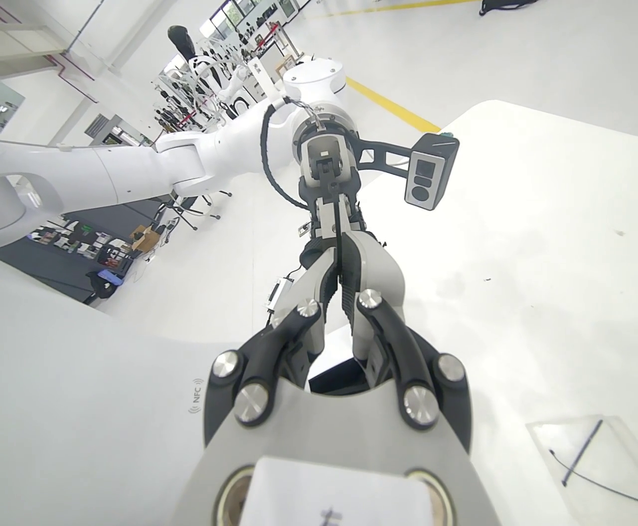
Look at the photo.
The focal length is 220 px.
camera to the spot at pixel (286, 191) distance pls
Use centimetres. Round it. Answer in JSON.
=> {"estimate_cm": 253}
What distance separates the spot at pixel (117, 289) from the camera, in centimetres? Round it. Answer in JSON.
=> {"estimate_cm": 392}
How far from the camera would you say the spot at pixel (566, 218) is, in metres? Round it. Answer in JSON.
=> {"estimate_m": 0.42}
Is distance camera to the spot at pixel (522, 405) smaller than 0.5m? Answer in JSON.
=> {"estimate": true}
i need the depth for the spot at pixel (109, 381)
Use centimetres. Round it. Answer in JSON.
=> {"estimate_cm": 22}
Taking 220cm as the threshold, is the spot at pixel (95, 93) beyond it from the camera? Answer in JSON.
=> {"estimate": true}
